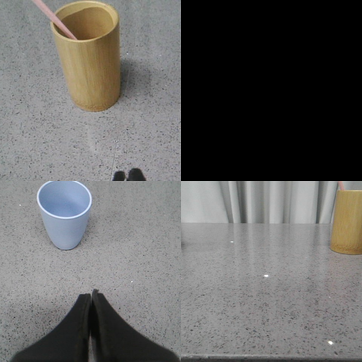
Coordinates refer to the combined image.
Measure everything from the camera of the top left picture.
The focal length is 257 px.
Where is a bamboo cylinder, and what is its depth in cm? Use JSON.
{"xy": [89, 57], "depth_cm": 30.0}
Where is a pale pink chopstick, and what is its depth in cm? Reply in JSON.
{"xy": [54, 19], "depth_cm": 29.6}
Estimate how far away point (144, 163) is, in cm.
33.7
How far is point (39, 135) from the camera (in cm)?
36.0
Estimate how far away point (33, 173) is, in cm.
32.7
